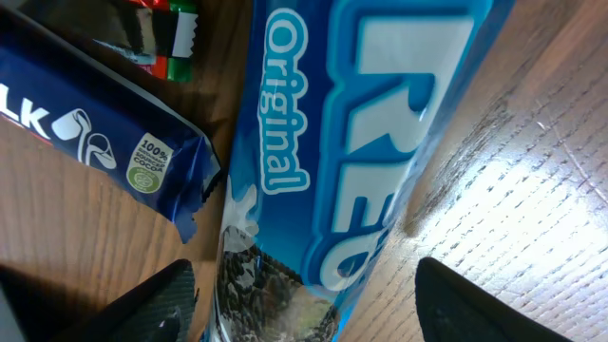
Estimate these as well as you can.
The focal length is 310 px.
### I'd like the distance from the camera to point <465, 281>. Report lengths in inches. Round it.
approximately 3 inches

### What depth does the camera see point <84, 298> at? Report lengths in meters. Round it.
approximately 0.17 meters

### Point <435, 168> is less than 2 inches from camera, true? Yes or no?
no

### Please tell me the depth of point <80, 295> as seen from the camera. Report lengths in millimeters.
approximately 170 millimeters

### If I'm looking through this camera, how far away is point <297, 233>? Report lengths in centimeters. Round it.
approximately 6 centimeters

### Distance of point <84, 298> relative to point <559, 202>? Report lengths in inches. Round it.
approximately 9 inches

